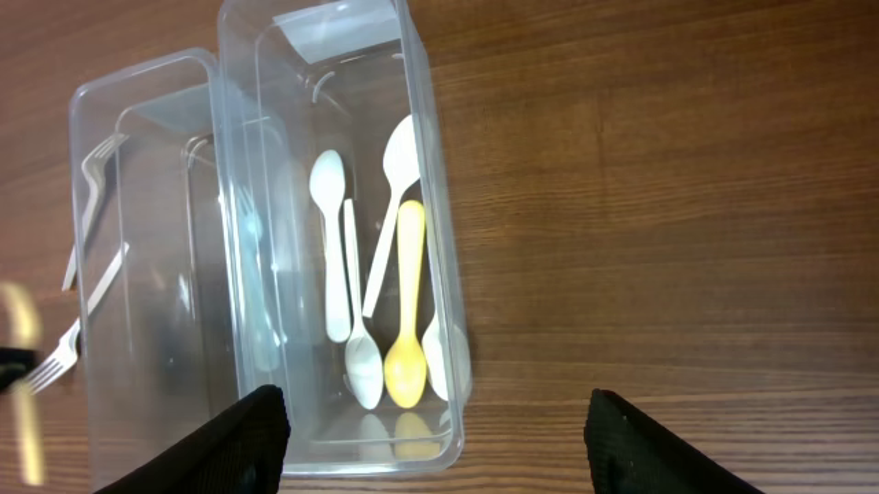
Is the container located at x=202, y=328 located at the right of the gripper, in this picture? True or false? False.
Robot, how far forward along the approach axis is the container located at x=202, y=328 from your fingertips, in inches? 10.4in.
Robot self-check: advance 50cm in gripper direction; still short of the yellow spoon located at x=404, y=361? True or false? False.
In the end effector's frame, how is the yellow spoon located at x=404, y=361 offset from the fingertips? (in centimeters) Left by 2.5cm, down by 15.1cm, forward by 20.1cm.
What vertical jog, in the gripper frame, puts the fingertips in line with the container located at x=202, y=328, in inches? Down by 6.5in.
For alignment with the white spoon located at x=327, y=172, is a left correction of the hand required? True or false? True.
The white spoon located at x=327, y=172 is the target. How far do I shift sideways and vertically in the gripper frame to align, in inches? Left by 3.6in, down by 1.1in.
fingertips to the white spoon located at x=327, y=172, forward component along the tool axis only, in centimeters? 29.4cm.
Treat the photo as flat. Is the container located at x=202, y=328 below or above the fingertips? Above.
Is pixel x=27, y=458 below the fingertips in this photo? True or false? True.
